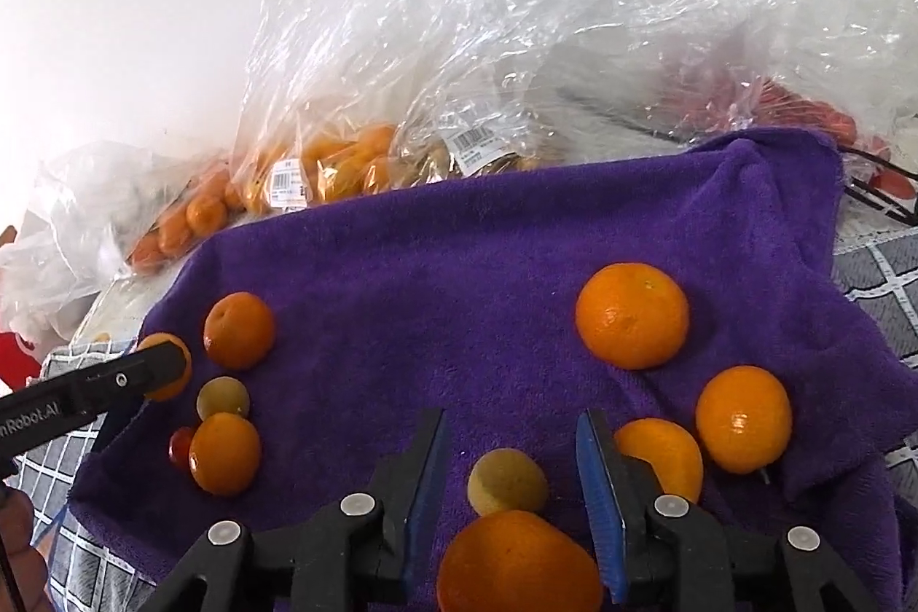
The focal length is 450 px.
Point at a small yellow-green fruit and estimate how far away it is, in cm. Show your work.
Position in the image: (508, 481)
Edge pixels: (467, 483), (546, 479)
Apparent span = √((546 − 467)² + (483 − 479)²) = 79 px
True span ≈ 2.3 cm
Depth = focal length × true span ÷ apparent span = 450 × 2.3 ÷ 79 = 13.1 cm
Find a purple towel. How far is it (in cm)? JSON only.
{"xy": [470, 263], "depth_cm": 22.0}
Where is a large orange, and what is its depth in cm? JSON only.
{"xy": [519, 585], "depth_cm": 8.7}
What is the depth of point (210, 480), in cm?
14.0
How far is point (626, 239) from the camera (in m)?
0.202
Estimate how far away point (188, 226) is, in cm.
32.9
